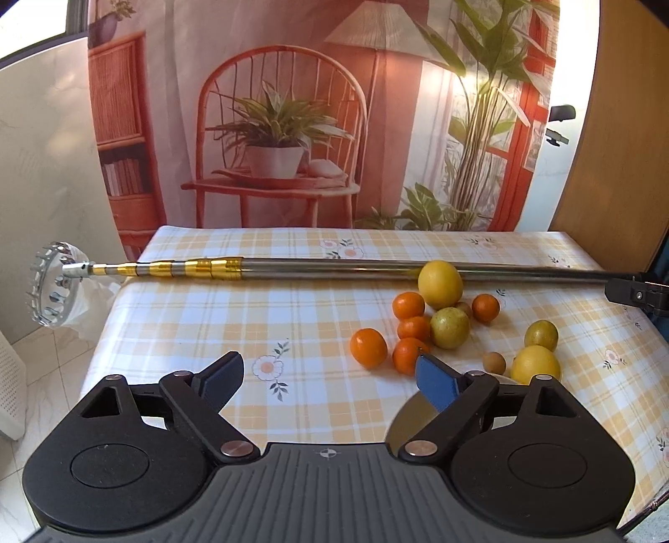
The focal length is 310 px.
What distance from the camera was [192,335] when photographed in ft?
1.071

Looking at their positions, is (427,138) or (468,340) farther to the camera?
(427,138)

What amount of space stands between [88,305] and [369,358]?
0.473 metres

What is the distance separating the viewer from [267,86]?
60.3cm

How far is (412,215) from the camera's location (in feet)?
2.723

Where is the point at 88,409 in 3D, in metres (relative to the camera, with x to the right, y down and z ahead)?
(-0.070, 0.037, 0.066)

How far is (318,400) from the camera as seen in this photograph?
0.919 feet

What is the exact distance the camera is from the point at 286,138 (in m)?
0.690

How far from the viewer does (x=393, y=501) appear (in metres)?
0.045

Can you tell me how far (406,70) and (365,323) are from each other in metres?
0.586

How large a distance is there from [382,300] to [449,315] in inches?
3.74

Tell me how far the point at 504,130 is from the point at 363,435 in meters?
0.783

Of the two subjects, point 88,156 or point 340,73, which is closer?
point 340,73

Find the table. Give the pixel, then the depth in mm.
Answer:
(233,318), 354 mm

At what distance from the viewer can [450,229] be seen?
83.3 centimetres

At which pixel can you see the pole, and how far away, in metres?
(334, 267), 0.404 metres

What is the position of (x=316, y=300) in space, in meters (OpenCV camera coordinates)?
(-0.015, 0.022, 0.386)

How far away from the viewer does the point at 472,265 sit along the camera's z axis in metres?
0.422

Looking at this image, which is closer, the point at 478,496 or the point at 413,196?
the point at 478,496
